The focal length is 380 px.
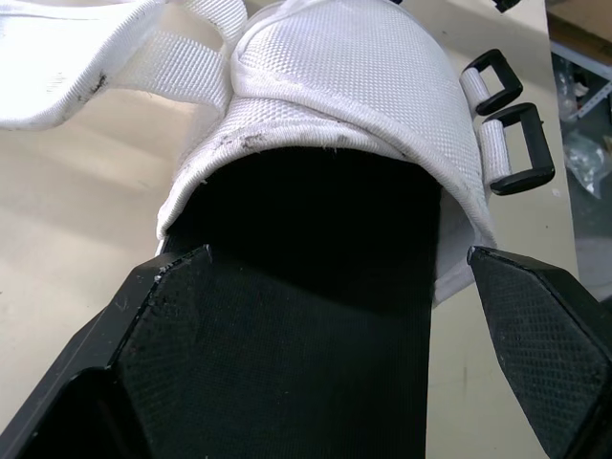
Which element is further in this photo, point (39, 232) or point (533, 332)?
point (39, 232)

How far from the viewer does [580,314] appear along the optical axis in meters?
0.062

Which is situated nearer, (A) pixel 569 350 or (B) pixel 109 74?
(A) pixel 569 350

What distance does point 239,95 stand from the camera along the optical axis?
10.1cm

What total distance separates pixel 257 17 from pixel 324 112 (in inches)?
1.96

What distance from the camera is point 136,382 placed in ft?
0.197

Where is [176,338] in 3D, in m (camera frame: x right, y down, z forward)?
(-0.026, 0.021, 0.074)

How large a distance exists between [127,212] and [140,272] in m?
0.068

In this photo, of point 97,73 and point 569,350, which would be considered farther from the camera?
point 97,73

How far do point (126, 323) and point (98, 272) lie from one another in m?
0.071

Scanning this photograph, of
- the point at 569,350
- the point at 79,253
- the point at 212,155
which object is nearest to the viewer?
the point at 569,350

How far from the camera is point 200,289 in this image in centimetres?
8.9

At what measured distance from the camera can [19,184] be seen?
128 mm

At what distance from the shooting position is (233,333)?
0.099m

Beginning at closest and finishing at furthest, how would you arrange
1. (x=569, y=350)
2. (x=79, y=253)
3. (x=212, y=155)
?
(x=569, y=350) → (x=212, y=155) → (x=79, y=253)

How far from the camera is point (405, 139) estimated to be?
0.088 metres

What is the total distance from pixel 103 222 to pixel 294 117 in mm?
82

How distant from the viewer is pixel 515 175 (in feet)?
0.402

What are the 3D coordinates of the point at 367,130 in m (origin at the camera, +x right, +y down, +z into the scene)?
(0.014, -0.023, 0.088)

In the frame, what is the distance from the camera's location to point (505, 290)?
0.084 metres

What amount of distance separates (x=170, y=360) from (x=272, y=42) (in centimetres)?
8.5

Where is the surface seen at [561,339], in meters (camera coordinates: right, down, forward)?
(0.044, 0.019, 0.064)
